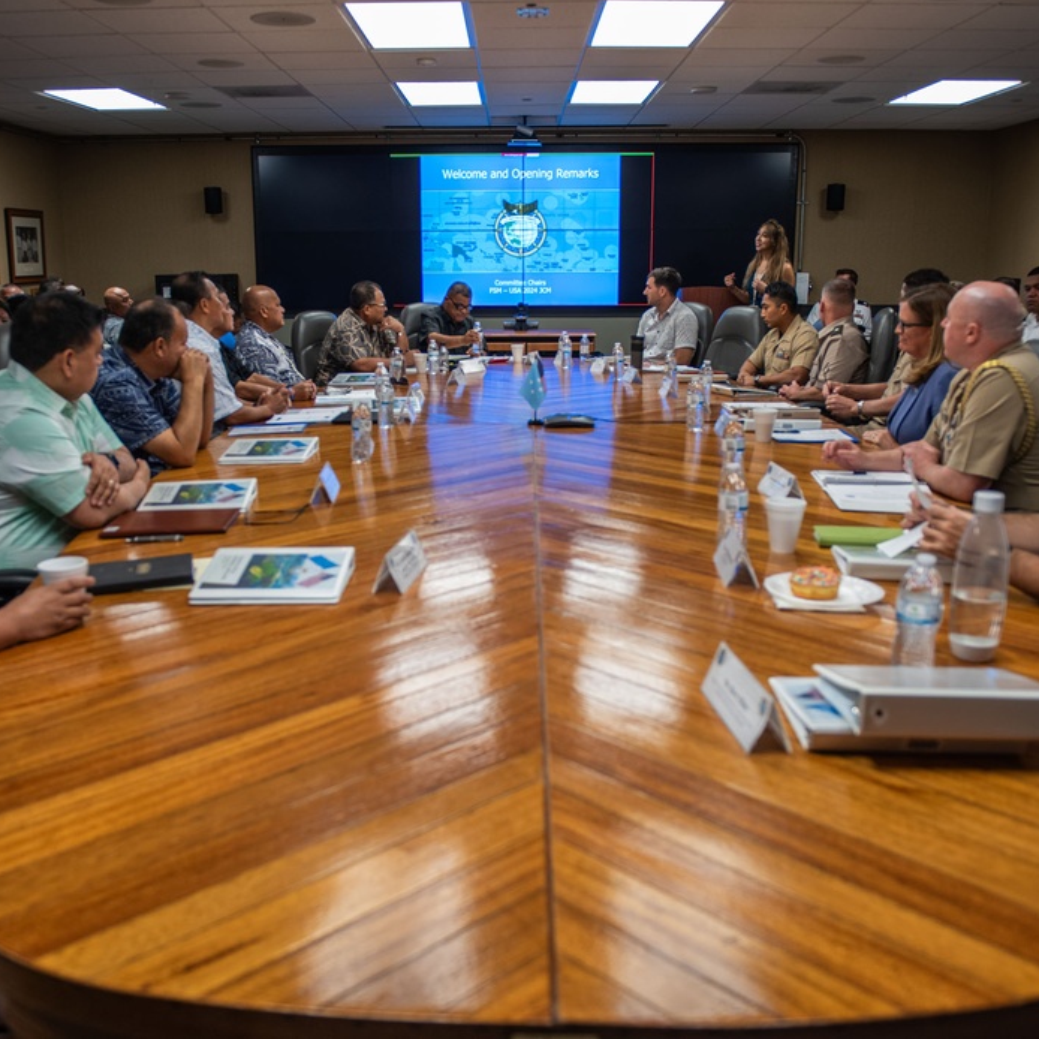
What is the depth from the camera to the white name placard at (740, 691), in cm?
139.0
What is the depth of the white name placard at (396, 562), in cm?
198.2
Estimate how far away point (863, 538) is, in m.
2.258
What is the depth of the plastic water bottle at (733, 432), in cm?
308.2
